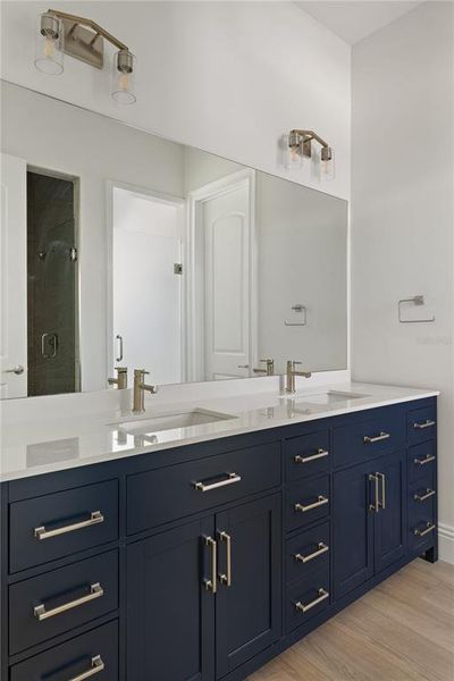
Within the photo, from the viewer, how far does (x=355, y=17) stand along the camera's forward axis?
2508 mm

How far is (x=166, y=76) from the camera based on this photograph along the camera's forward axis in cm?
183

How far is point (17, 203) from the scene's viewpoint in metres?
1.45

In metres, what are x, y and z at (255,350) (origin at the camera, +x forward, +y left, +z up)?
(2.20, -0.14, -0.05)

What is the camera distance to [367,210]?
2.69m

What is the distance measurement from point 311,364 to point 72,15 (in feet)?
6.23

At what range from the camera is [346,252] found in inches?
109

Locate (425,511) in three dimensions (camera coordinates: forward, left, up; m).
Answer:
(2.24, -1.01, -0.87)

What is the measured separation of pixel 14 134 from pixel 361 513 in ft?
6.33

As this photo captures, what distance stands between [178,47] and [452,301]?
178 centimetres

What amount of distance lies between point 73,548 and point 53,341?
733 millimetres

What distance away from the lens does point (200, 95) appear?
1952 mm

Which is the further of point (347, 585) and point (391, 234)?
point (391, 234)

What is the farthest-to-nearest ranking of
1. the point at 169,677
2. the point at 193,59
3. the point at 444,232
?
the point at 444,232
the point at 193,59
the point at 169,677

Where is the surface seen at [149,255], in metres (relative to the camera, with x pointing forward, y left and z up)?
(1.80, 0.32, 0.35)

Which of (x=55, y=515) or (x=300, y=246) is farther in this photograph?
(x=300, y=246)

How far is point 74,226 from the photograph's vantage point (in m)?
1.58

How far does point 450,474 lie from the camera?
2305 millimetres

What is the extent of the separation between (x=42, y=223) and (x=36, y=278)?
0.63 ft

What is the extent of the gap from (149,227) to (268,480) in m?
1.09

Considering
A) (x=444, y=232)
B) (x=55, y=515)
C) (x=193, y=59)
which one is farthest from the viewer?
(x=444, y=232)

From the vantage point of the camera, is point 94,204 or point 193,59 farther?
point 193,59

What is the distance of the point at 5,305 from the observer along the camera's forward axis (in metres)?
1.41
